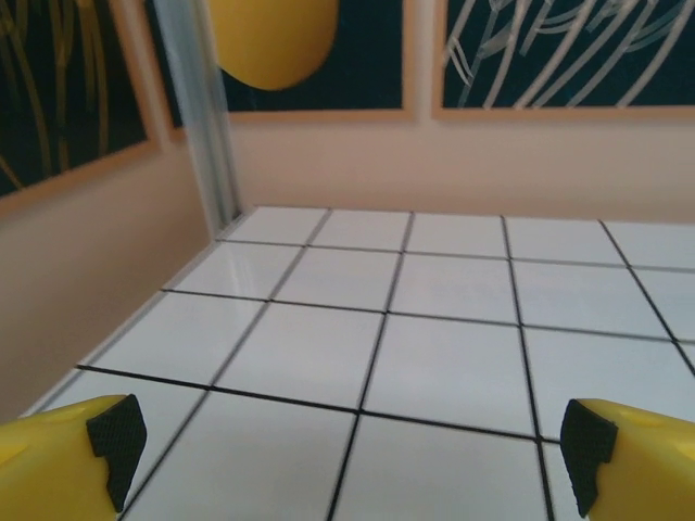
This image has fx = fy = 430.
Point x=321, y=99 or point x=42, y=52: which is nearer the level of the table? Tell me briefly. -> The one that's lower is point x=321, y=99.
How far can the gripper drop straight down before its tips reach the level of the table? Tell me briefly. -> To bring its tips level with the table, the hand must descend 12.7cm.
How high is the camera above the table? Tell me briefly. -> The camera is 20.3cm above the table.
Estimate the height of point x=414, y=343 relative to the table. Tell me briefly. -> Point x=414, y=343 is 0.0cm above the table.
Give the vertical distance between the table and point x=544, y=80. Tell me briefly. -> Measured up from the table, point x=544, y=80 is at 13.9cm.
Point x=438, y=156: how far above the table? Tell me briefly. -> Relative to the table, the height of point x=438, y=156 is 6.0cm.
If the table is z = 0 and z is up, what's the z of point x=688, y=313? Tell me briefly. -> Measured up from the table, point x=688, y=313 is at 0.0cm.
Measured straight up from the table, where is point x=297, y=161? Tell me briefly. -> Measured up from the table, point x=297, y=161 is at 5.2cm.
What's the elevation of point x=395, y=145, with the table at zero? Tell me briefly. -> Measured up from the table, point x=395, y=145 is at 7.3cm.
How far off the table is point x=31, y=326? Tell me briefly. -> Point x=31, y=326 is 2.2cm above the table.
